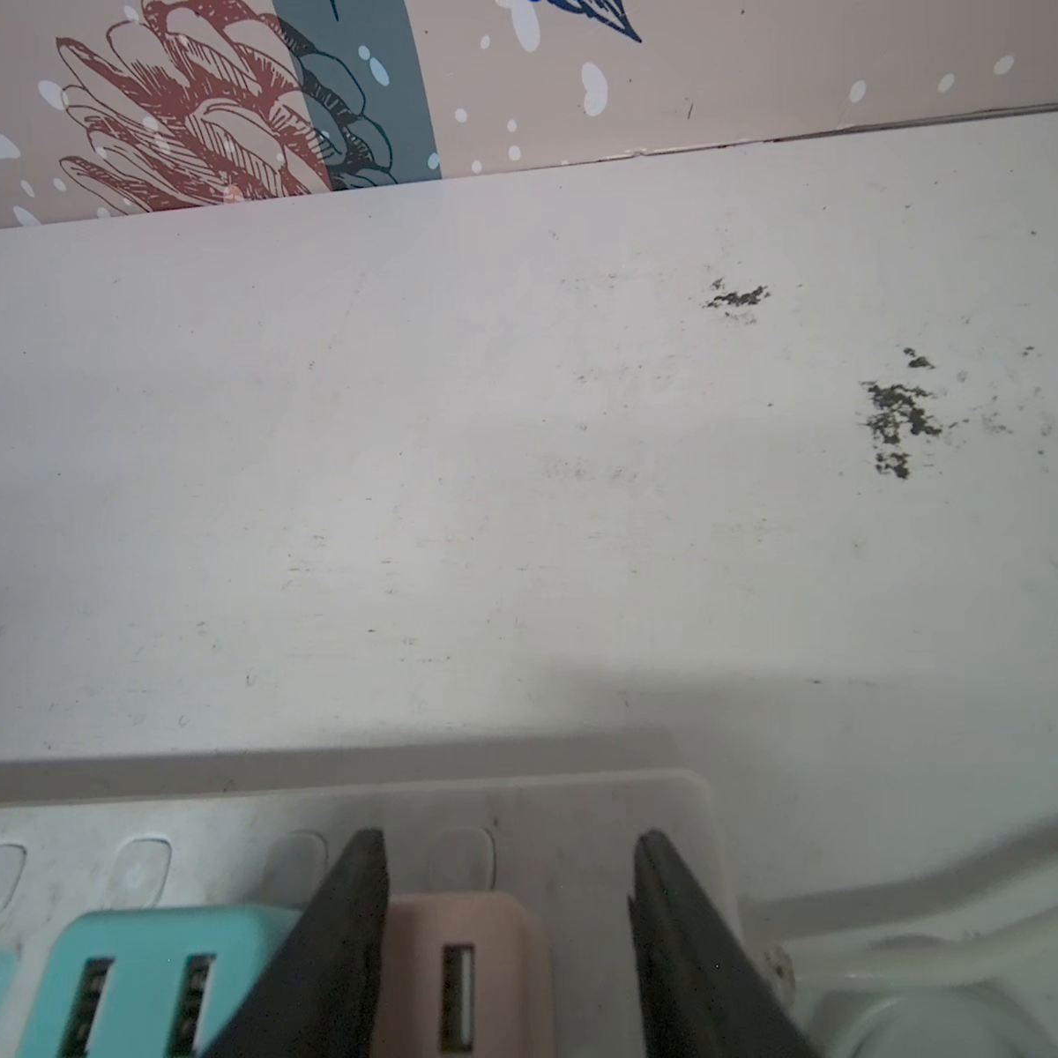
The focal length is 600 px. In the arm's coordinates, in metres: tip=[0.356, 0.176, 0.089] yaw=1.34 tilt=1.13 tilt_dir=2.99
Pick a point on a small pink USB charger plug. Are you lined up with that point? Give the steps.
Small pink USB charger plug: at (464, 970)
Where the gripper would land if it went straight down: (543, 902)
Gap right in the picture ≈ -0.007 m
Gap up in the picture ≈ -0.013 m
Picture right, in the arm's axes = (cos(yaw), sin(yaw)) = (cos(1.34), sin(1.34)) = (0.229, 0.973)
Picture up, in the arm's axes = (-sin(yaw), cos(yaw)) = (-0.973, 0.229)
Move = gap right · picture right + gap up · picture up = -0.007 · (0.229, 0.973) + (-0.013) · (-0.973, 0.229) = (0.011, -0.010) m
New position = tip + move = (0.356, 0.176) + (0.011, -0.010) = (0.367, 0.166) m
Length of the move = √(0.011² + (-0.010)²) = 0.015 m
Lined up (within 0.02 m)? 0.015 < 0.02, so yes
